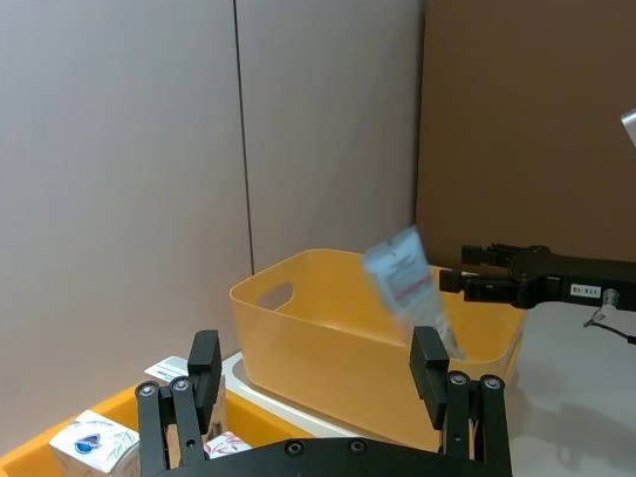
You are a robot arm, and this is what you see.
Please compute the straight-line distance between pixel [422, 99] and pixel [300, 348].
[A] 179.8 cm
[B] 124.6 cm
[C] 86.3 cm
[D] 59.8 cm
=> [D] 59.8 cm
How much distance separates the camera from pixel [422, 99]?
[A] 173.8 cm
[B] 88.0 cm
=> [B] 88.0 cm
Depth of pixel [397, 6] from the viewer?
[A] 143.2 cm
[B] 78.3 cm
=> [B] 78.3 cm
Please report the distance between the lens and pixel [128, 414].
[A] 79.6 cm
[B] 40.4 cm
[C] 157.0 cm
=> [B] 40.4 cm
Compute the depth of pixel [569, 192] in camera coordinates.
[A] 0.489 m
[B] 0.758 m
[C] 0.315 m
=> [B] 0.758 m
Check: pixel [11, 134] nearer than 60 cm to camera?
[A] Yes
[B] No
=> [A] Yes
